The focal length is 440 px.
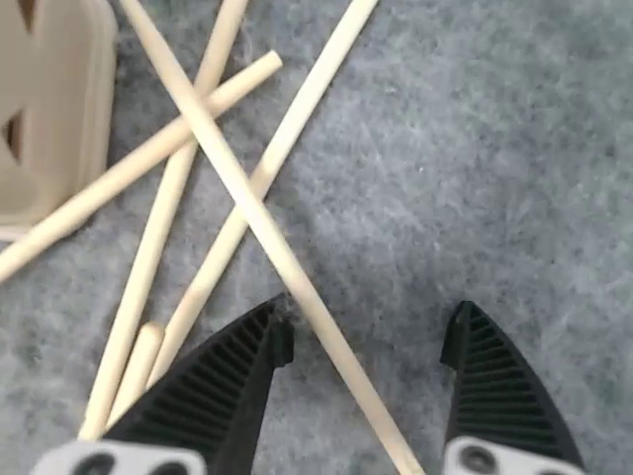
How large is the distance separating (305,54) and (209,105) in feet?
0.095

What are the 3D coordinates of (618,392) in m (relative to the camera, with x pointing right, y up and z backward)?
(0.079, -0.042, -0.120)

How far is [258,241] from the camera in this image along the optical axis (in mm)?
120

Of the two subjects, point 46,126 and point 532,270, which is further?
point 532,270

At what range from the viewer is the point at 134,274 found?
11.7 cm

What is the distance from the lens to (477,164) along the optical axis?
120 millimetres

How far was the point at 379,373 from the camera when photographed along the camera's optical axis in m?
0.120

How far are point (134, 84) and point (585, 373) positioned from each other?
0.471 feet

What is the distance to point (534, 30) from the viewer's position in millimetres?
120

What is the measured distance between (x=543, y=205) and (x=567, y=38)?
45 mm

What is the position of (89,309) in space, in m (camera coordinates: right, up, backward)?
(-0.063, -0.019, -0.120)

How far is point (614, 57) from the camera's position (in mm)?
120

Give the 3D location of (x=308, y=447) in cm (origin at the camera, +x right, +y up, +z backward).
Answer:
(-0.5, -5.7, -12.1)

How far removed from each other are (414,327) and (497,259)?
0.094ft

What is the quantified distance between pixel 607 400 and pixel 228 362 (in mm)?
101

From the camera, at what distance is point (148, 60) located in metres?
0.120

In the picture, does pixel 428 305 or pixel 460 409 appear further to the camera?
pixel 428 305

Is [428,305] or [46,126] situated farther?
[428,305]

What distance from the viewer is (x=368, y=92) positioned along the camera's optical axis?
120mm

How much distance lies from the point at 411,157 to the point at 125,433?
0.298ft

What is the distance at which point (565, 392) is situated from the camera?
121 mm
